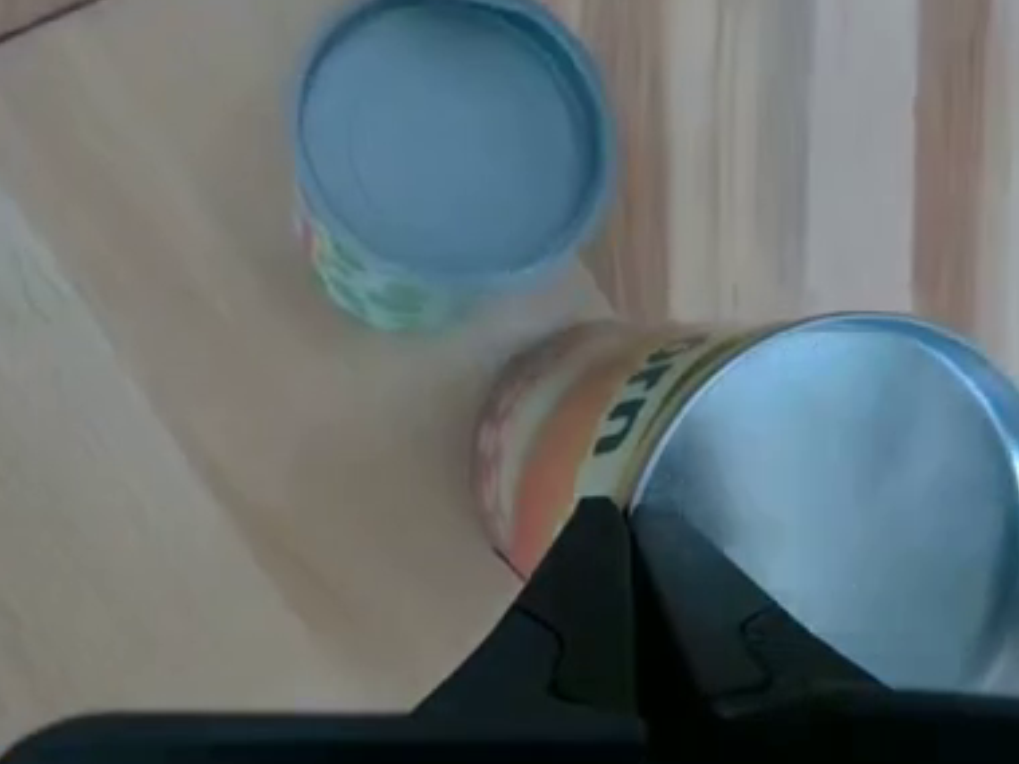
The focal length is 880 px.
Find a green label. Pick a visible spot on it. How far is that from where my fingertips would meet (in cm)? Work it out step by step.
Where the fingertips would meet: at (602, 536), depth: about 10.9 cm
Green label: at (451, 143), depth: about 16.9 cm
Forward = object depth - fingertip depth = 16.9 - 10.9 = 6.0 cm
Right of the fingertips: about -2.3 cm
Down from the fingertips: about -6.6 cm
Distance = sqrt(forward^2 + right^2 + down^2) = sqrt(6.0^2 + (-2.3)^2 + (-6.6)^2) = 9.2 cm
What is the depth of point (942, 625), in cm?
13.8
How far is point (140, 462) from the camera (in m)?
0.209
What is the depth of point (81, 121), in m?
0.208
